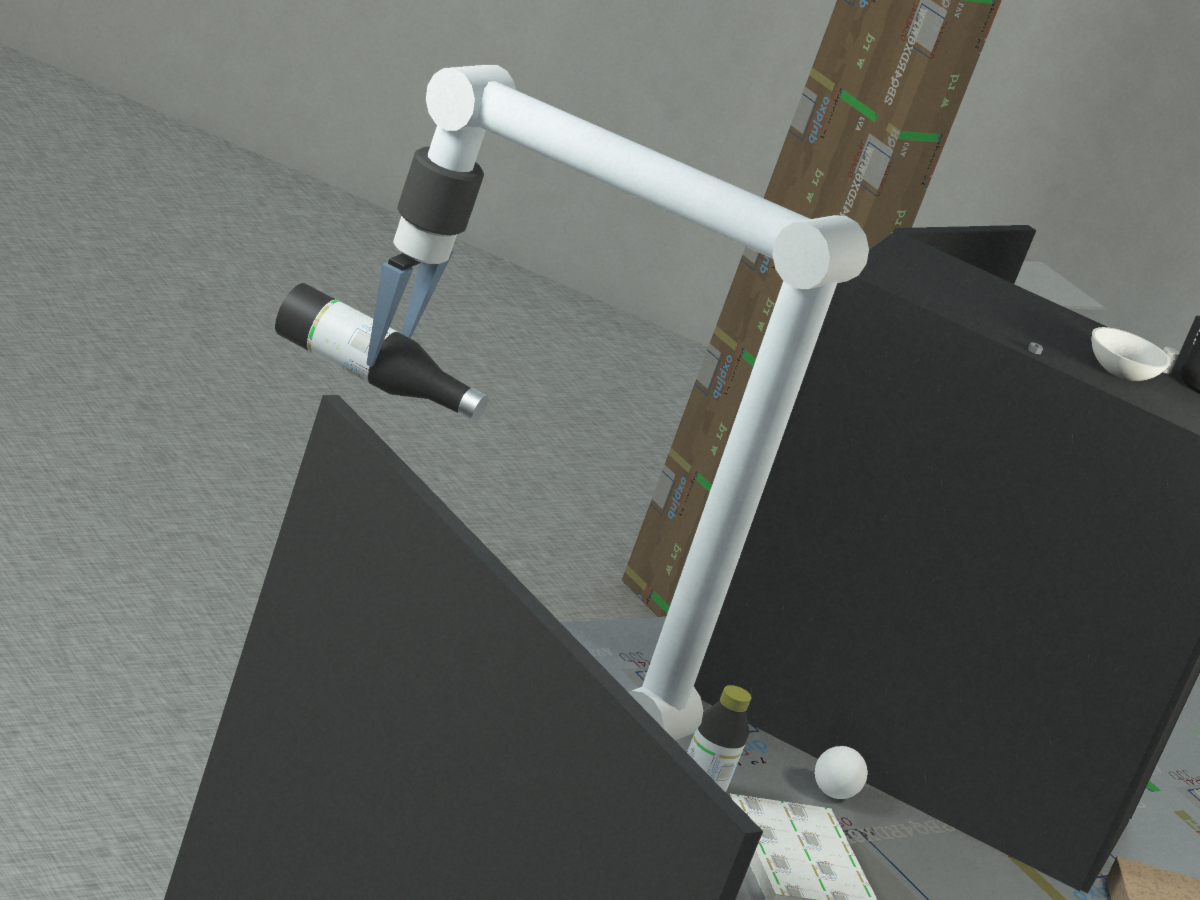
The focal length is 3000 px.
the bowl at column 1128, row 354 depth estimate (m):
3.16
camera depth of the ball at column 841, row 772 (m):
3.21
point column 830, row 591 observed depth (m):
3.25
the bottle at column 350, row 349 distance from lens (m):
3.03
point column 938, row 113 camera range (m):
4.69
true distance the bottle at column 350, row 349 to the bowl at column 1128, row 354 (m):
0.82
